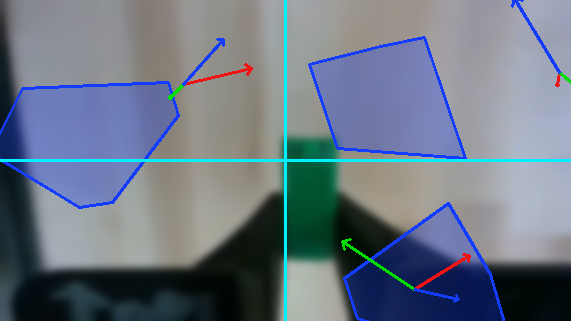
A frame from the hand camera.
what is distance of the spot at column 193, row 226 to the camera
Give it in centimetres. 17.2
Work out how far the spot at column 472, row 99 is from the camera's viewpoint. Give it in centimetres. 15.4
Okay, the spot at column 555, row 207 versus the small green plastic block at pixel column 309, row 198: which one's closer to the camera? small green plastic block at pixel column 309, row 198
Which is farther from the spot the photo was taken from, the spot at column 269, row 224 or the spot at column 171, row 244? spot at column 171, row 244
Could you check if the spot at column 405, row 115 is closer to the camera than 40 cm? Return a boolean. true
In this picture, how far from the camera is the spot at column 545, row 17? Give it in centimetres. 14.6
